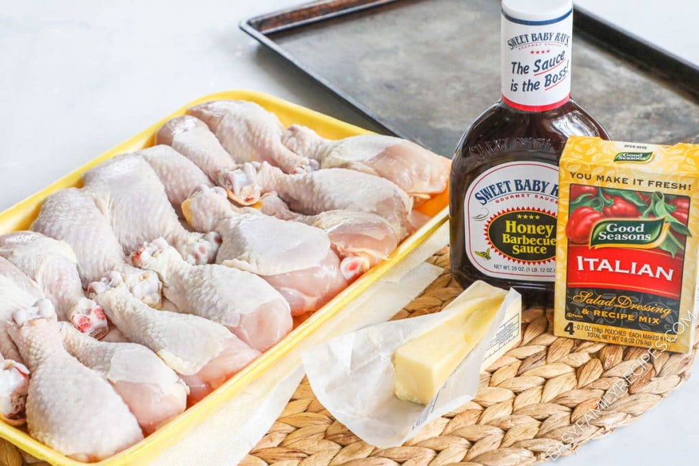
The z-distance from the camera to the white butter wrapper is 896 millimeters.
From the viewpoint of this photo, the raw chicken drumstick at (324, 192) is 1017 millimeters away.
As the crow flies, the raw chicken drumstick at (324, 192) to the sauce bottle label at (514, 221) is 159 millimeters.
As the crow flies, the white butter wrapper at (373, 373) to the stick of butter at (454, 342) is 56 millimeters.
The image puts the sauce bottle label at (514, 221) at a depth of 924 millimeters.
